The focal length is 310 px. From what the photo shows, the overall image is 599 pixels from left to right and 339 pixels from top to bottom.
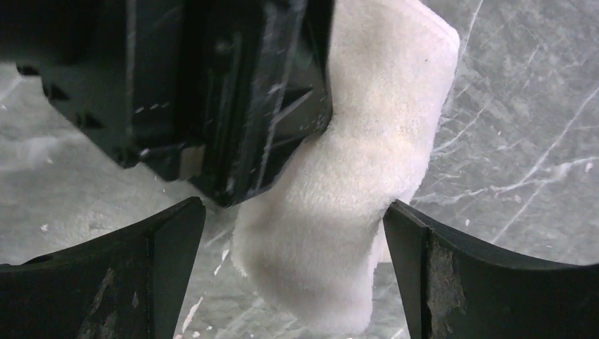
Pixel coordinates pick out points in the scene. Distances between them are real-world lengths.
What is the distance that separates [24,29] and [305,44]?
70 millimetres

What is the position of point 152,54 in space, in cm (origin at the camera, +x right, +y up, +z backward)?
(-3.0, 2.2, -6.0)

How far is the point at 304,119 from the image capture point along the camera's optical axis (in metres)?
0.123

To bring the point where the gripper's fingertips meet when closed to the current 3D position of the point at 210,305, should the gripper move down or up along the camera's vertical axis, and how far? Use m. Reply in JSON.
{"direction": "down", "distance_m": 0.068}

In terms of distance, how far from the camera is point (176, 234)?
0.117 metres

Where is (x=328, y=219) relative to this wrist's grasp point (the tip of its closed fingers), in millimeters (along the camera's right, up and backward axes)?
(16, -4, 16)

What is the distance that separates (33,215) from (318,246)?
150mm

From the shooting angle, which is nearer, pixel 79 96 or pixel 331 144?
pixel 79 96

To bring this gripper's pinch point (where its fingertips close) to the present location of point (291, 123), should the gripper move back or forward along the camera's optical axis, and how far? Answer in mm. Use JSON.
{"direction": "back", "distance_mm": 34}

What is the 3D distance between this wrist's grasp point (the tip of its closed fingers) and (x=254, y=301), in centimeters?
9.2

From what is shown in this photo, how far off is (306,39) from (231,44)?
40 millimetres

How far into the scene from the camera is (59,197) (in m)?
0.161

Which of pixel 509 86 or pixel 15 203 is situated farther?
pixel 509 86

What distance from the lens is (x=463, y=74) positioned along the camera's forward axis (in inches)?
8.81

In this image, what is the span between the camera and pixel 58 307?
6.2 cm

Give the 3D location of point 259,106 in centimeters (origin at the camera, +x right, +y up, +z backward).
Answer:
(-1.0, 1.4, -6.9)

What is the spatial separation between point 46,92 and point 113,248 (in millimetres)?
50

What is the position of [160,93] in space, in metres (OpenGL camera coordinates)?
(-0.031, 0.016, -0.066)

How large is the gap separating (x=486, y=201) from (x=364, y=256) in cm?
16.3

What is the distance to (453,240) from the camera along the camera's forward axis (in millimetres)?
88

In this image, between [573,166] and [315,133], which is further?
[573,166]

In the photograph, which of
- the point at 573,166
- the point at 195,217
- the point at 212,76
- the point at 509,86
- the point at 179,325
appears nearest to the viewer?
the point at 212,76

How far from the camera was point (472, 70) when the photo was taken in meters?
0.226

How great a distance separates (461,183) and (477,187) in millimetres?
17

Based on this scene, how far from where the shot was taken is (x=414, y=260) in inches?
4.20

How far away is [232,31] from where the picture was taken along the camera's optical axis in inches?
2.52

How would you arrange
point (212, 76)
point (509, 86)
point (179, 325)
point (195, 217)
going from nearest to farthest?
point (212, 76) < point (195, 217) < point (179, 325) < point (509, 86)
